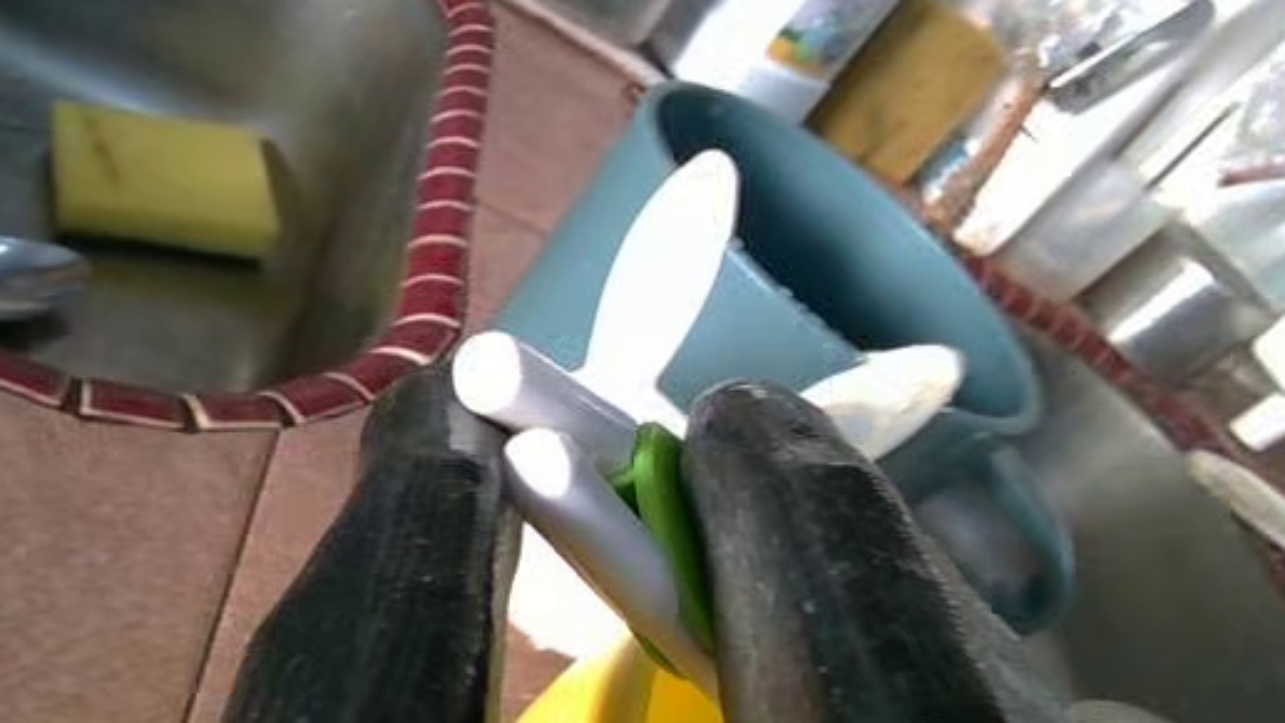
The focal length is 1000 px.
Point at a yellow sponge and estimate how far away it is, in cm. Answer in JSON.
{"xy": [157, 180], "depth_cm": 44.8}
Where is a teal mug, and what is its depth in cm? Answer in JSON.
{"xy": [831, 274], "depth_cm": 21.8}
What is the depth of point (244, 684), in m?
0.064
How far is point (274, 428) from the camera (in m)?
0.207
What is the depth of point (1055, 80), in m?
0.498
